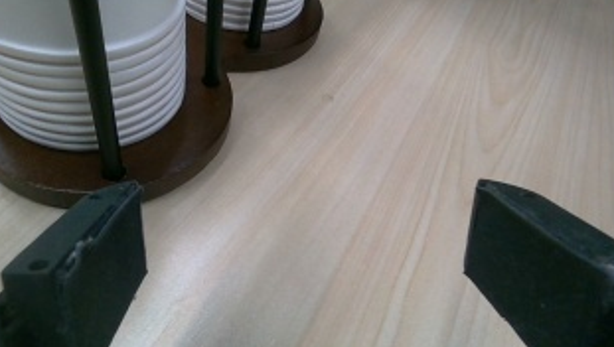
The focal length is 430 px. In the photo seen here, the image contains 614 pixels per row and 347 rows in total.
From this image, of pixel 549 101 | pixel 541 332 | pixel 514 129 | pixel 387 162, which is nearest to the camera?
pixel 541 332

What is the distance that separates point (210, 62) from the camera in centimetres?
17.9

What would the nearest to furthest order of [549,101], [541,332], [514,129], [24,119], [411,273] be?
1. [541,332]
2. [24,119]
3. [411,273]
4. [514,129]
5. [549,101]

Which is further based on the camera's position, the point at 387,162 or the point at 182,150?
the point at 387,162

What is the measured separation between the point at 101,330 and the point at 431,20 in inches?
11.18

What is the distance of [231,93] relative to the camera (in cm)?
19.0

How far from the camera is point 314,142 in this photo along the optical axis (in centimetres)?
19.8

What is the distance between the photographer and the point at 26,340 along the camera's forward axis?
0.192 feet

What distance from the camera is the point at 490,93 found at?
254mm

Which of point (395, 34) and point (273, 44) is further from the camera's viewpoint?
point (395, 34)

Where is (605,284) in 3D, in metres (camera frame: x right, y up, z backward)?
(0.042, -0.016, -0.065)

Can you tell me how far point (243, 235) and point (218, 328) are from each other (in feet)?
0.118

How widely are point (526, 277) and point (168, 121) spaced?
0.447 ft

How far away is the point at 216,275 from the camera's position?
14.7 centimetres

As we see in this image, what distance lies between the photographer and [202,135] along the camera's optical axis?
0.560 feet

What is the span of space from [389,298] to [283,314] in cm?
4.0

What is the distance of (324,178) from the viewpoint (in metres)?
0.186

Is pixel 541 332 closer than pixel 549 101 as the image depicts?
Yes

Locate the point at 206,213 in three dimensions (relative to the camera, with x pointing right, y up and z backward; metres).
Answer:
(-0.039, -0.015, -0.161)

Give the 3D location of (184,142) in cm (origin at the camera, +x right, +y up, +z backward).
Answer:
(-4.9, 1.2, -16.6)

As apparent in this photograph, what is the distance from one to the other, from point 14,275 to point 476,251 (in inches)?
3.41

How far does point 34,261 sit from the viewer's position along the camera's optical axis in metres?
0.060

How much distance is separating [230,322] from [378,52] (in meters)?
0.181
